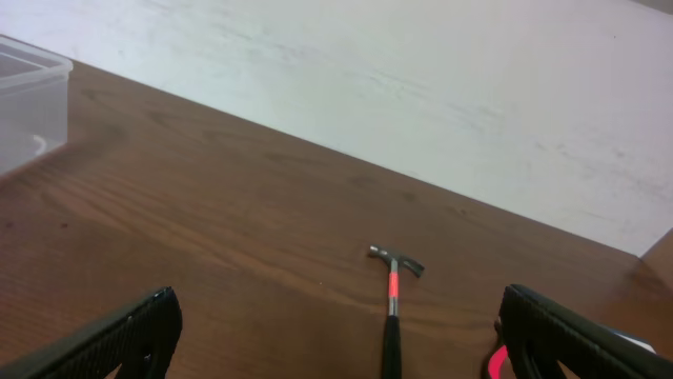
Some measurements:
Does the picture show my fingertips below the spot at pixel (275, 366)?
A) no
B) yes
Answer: A
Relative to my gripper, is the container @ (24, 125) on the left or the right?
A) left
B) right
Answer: A
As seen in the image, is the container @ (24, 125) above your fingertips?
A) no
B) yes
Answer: B
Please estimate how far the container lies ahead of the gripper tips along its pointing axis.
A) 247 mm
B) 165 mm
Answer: A
